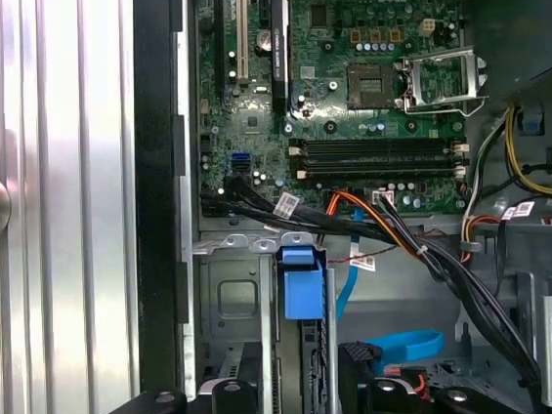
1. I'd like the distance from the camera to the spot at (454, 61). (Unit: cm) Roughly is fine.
36 cm
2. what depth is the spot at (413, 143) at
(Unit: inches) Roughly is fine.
14 in
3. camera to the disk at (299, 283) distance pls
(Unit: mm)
214 mm
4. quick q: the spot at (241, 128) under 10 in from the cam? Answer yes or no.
No
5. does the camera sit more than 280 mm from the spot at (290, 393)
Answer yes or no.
No
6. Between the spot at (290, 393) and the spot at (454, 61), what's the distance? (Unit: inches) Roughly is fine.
13 in
